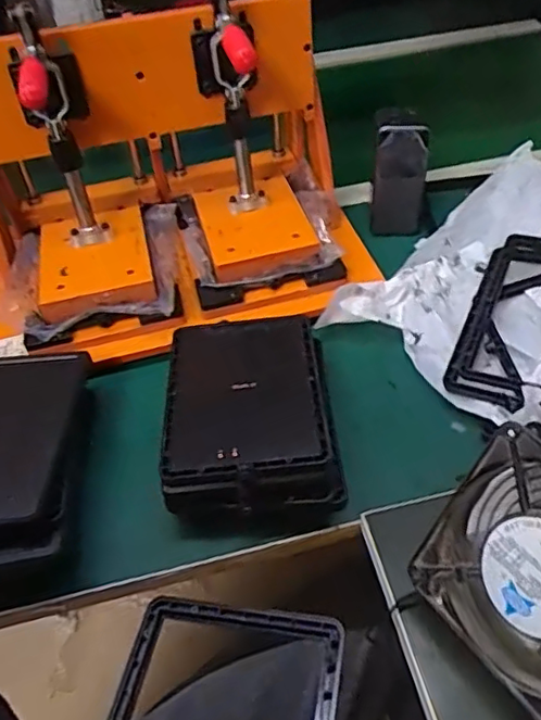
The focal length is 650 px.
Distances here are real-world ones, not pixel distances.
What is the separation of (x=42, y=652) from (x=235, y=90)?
1.039 metres

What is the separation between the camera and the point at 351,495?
1.609ft

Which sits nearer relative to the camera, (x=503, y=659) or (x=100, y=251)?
(x=503, y=659)

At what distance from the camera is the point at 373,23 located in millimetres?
1339

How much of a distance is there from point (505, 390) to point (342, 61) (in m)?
0.853

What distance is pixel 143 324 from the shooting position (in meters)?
0.597

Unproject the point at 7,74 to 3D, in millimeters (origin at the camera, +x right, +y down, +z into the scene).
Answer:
(-224, -243, 531)

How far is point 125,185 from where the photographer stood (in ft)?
2.348

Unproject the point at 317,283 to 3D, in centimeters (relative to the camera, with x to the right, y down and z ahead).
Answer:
(4.6, -7.5, 62.1)

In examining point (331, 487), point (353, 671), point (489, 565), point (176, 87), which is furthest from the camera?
point (176, 87)

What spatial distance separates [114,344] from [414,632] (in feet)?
1.124

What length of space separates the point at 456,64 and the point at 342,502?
89.6cm

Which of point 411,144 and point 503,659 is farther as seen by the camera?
point 411,144

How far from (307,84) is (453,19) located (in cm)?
100.3

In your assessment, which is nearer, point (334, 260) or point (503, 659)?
point (503, 659)

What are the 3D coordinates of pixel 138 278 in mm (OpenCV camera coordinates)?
(-122, -76, 594)

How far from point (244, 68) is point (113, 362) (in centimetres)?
28.0

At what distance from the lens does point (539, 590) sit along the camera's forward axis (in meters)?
0.352

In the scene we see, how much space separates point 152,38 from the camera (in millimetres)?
545

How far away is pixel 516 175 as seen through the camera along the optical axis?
2.249 ft

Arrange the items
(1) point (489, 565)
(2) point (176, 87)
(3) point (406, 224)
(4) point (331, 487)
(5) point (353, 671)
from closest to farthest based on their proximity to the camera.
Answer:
(1) point (489, 565), (4) point (331, 487), (5) point (353, 671), (2) point (176, 87), (3) point (406, 224)

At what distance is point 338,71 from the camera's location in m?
1.131

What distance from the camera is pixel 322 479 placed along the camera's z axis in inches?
17.98
